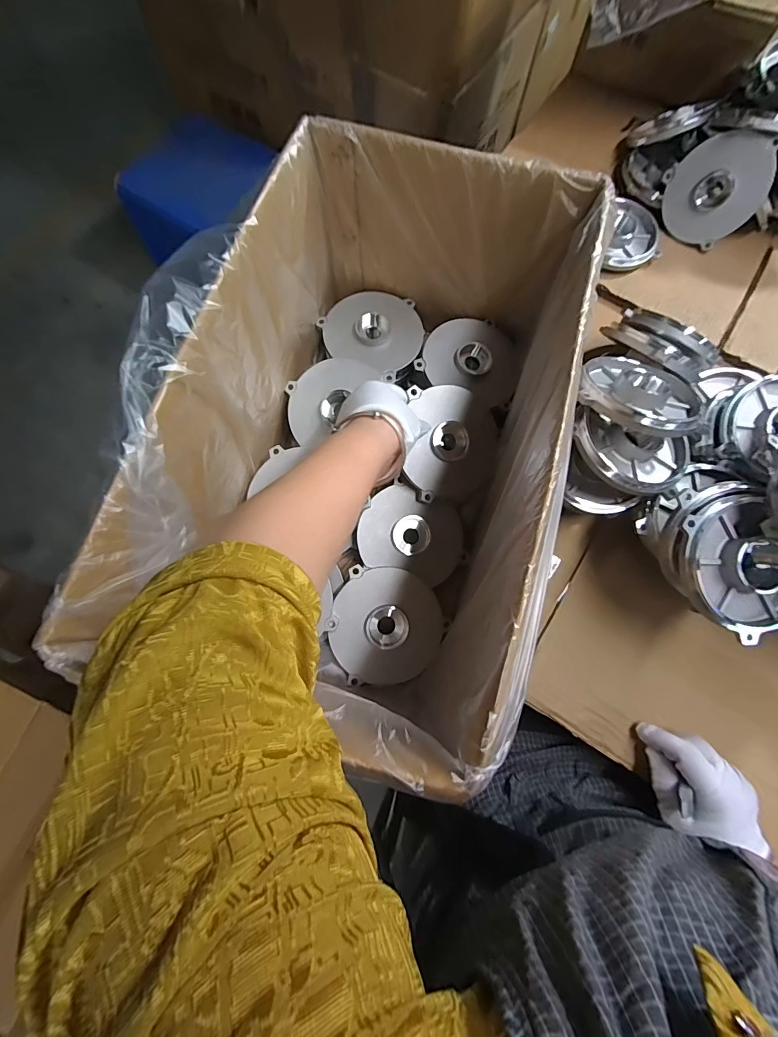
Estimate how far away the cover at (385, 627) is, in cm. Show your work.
Edge pixels: (384, 567), (384, 686)
True size ≈ 11.7 cm
Apparent size = 686 − 567 = 119 px
Focal length ≈ 400 px
Distance = focal length × true size / apparent size = 400 × 11.7 / 119 = 39.3 cm
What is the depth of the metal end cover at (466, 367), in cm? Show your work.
Edge pixels: (424, 342), (517, 377)
True size ≈ 11.3 cm
Apparent size = √((517 − 424)² + (377 − 342)²) = 99 px
Distance = focal length × true size / apparent size = 400 × 11.3 / 99 = 45.7 cm
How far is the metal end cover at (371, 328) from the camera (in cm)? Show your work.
Edge pixels: (320, 331), (424, 331)
True size ≈ 12.0 cm
Apparent size = 424 − 320 = 104 px
Distance = focal length × true size / apparent size = 400 × 12.0 / 104 = 46.2 cm
